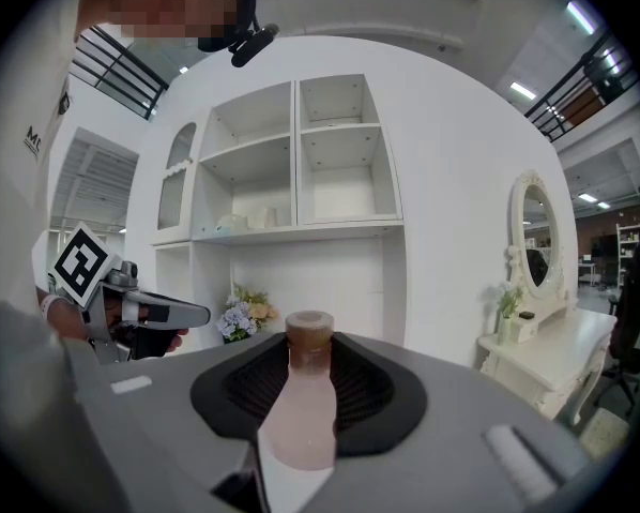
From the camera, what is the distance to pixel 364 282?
0.645 metres

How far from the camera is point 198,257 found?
512 mm

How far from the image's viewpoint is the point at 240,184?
71.5 centimetres

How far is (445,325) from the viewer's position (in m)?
0.584

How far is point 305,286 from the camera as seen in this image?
2.209ft

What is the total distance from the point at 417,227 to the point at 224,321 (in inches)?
32.52

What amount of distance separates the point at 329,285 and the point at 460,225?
2.096ft

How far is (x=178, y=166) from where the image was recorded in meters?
0.490

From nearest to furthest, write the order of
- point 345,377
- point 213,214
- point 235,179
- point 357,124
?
point 345,377, point 357,124, point 213,214, point 235,179

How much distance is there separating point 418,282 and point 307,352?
0.654m

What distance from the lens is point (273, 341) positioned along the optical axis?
94 mm

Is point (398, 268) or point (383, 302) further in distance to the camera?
point (383, 302)

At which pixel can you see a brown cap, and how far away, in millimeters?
[307,332], 98 millimeters

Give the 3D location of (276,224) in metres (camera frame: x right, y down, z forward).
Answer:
(-0.153, -0.114, 0.557)

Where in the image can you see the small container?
(300, 416)

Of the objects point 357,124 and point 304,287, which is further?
point 304,287

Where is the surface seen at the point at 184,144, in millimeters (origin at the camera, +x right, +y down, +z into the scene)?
(-603, -510, 506)

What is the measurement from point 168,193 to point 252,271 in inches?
20.12

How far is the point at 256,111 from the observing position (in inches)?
22.66
